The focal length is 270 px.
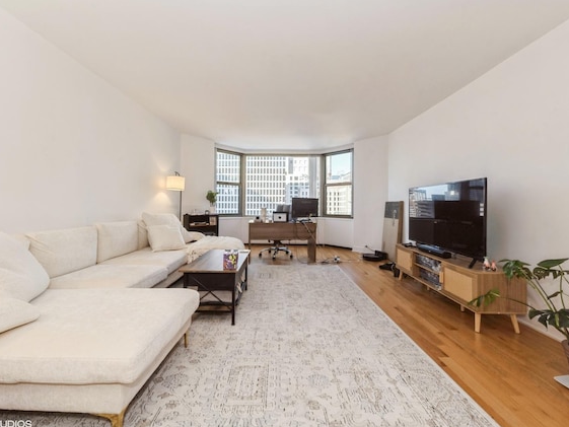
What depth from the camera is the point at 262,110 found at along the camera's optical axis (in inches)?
162

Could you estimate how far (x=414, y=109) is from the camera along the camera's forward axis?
13.6 ft

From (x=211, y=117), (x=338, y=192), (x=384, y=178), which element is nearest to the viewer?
(x=211, y=117)

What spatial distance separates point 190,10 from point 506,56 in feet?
9.55

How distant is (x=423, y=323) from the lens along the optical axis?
2564 mm

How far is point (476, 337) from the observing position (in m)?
2.30

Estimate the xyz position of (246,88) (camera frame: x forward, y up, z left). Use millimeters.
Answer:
(3378, 1551, 472)

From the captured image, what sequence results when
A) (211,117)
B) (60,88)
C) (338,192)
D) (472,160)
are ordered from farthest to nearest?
(338,192)
(211,117)
(472,160)
(60,88)

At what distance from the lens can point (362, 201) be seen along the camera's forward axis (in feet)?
20.1

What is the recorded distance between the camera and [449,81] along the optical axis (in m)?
3.22

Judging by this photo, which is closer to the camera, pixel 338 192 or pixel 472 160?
pixel 472 160

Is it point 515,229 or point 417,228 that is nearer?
point 515,229

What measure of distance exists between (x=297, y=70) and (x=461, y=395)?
3.01 m

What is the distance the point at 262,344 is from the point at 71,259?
6.18 ft

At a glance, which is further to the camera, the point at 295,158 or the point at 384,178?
the point at 295,158

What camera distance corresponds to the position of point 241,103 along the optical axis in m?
3.89

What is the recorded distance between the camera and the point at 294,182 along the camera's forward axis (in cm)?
726

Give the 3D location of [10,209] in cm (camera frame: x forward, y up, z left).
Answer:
(217, 3, 226)

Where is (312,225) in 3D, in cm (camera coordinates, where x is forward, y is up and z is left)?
(528, -23, -54)

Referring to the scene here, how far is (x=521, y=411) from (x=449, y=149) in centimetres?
301

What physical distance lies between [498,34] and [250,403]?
131 inches

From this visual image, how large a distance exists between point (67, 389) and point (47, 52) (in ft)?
9.61

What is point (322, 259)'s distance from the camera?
5.56 metres
